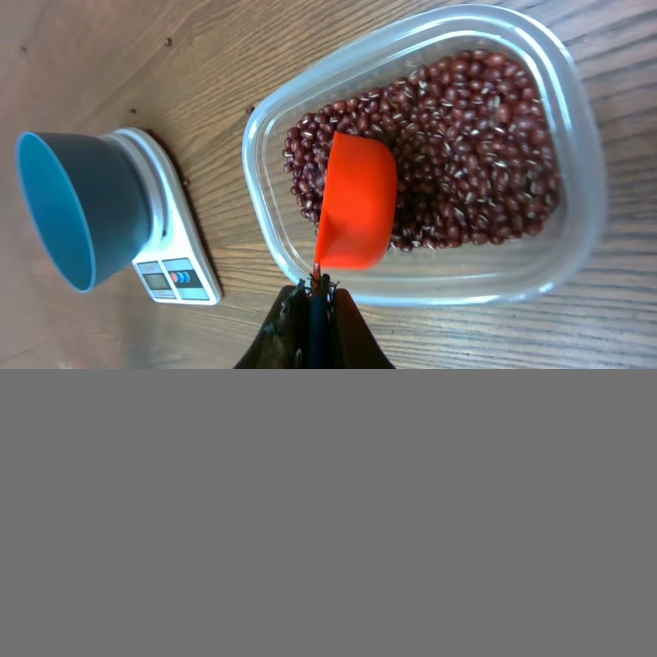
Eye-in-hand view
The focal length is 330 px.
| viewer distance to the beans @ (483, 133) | 15.0 cm |
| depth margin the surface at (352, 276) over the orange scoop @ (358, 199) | 4.8 cm |
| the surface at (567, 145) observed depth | 10.9 cm |
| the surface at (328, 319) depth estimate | 7.7 cm |
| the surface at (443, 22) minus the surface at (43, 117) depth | -45.8 cm |
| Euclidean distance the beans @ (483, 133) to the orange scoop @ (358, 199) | 6.7 cm |
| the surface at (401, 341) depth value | 25.0 cm |
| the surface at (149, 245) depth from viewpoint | 36.2 cm |
